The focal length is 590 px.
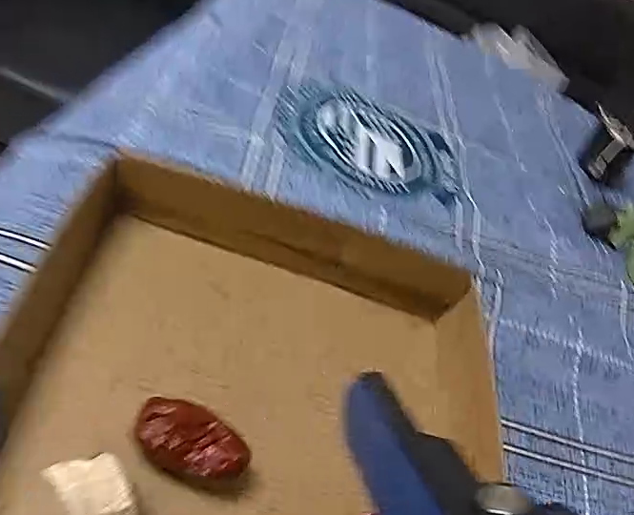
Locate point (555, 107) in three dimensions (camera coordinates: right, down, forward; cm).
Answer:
(30.3, -17.5, 66.9)

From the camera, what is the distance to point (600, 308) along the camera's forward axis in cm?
40.6

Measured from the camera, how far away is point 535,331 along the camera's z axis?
36.0 cm

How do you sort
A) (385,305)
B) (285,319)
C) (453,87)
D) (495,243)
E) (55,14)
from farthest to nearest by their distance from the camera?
1. (55,14)
2. (453,87)
3. (495,243)
4. (385,305)
5. (285,319)

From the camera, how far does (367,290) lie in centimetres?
31.4

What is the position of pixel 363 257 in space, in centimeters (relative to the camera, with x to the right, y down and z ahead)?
(2.4, 0.0, 30.4)

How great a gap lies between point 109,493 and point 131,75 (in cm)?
29.3

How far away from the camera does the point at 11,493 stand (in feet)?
0.57

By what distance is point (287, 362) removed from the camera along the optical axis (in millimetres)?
267

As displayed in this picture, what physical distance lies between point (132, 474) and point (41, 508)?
0.121ft

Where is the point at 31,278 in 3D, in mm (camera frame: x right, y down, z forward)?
(-106, 9, 201)

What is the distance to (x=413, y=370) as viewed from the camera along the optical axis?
0.30 meters

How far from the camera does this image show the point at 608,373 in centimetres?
36.4

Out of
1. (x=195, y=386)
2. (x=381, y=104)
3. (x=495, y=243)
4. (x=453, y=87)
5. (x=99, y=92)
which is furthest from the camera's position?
(x=453, y=87)

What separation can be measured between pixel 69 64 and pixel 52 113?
4.56 inches

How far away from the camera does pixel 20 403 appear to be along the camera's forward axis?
199 millimetres

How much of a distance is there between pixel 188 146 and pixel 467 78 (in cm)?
39.0

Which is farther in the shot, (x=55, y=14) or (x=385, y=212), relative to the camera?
(x=55, y=14)

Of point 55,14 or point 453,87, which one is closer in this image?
point 453,87

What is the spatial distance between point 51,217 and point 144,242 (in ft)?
0.16

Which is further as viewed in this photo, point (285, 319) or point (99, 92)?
point (99, 92)

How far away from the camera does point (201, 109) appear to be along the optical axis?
372mm

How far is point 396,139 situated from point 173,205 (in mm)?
228
